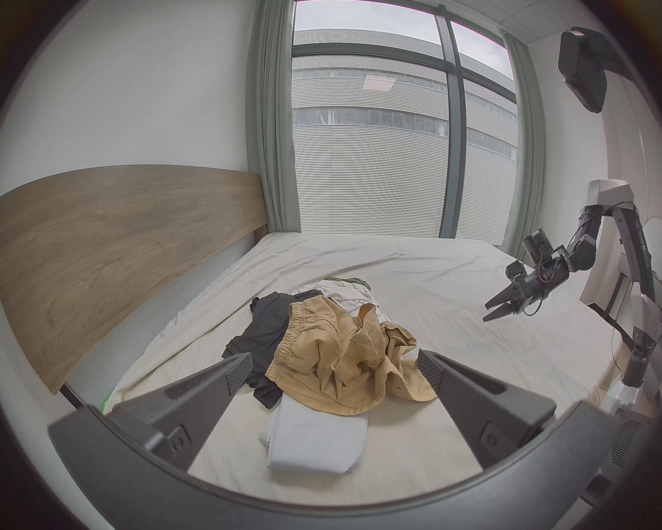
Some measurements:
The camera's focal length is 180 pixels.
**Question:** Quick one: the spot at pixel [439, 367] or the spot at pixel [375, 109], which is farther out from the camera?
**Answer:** the spot at pixel [375, 109]

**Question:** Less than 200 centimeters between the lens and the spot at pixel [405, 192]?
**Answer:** yes

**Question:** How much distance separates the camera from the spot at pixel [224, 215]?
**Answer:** 81 centimeters

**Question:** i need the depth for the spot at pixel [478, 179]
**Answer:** 125 centimeters

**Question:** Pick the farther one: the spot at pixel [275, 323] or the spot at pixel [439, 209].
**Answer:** the spot at pixel [439, 209]

